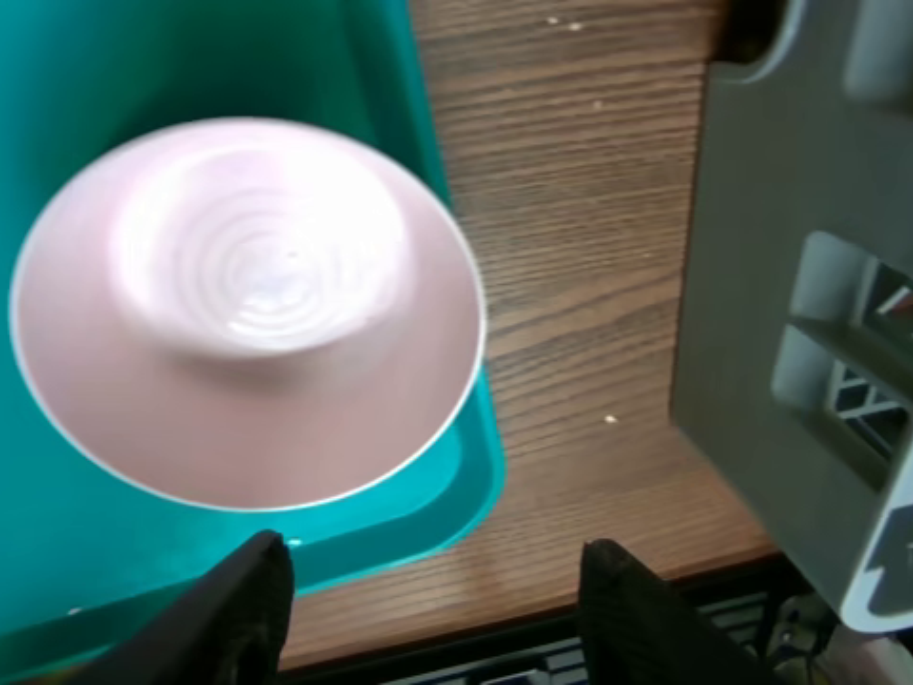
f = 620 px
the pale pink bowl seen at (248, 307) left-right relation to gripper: left
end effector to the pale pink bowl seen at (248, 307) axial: 0.12 m
